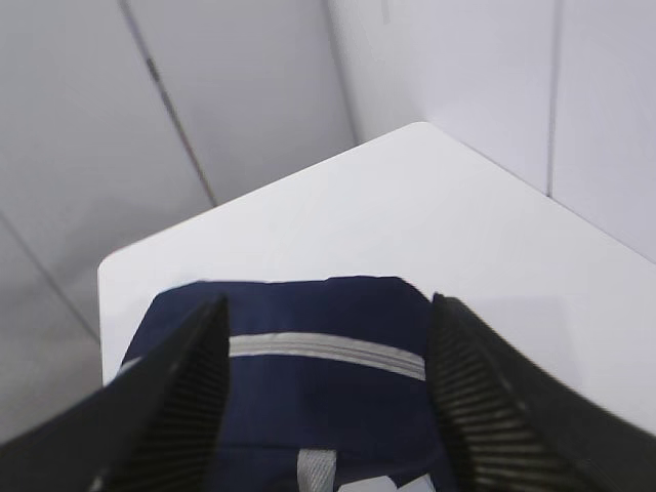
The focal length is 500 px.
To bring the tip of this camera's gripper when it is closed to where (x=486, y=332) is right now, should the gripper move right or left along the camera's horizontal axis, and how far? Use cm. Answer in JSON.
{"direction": "right", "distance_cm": 3.2}

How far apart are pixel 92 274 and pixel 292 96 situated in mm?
639

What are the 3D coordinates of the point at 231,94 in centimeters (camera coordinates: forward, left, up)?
(113.9, 22.3, 29.8)

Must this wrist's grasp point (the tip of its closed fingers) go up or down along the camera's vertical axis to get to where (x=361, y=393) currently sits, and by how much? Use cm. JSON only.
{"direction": "down", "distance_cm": 6.7}

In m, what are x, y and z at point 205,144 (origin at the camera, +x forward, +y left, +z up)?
(1.164, 0.288, 0.191)

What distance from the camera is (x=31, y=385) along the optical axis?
1295 mm

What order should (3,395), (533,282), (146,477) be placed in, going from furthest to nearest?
(3,395)
(533,282)
(146,477)

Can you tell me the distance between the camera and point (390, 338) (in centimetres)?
30.9

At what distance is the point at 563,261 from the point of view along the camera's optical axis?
23.34 inches

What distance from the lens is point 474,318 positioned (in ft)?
0.345

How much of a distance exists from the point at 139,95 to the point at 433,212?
68.3cm

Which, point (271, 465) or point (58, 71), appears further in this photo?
point (58, 71)

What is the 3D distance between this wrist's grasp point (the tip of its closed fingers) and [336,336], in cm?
18.6

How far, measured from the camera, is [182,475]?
8.8 centimetres

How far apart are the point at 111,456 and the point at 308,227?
0.701 meters

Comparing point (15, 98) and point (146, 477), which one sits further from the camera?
point (15, 98)

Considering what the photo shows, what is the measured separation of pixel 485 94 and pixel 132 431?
0.726 m

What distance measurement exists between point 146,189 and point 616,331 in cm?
98.1

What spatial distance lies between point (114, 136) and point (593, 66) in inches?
36.04

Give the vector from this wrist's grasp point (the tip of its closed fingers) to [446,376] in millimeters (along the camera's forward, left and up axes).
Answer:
(-17, -25, -6)

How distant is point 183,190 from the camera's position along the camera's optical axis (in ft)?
3.925

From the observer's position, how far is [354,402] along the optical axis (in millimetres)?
278

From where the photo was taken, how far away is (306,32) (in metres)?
1.150

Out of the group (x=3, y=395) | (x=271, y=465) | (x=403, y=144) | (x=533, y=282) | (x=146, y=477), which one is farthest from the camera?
(x=3, y=395)

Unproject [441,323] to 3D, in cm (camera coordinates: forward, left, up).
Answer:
(10.6, -2.3, -2.0)

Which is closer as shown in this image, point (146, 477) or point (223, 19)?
point (146, 477)

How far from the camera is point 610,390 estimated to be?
18.10 inches
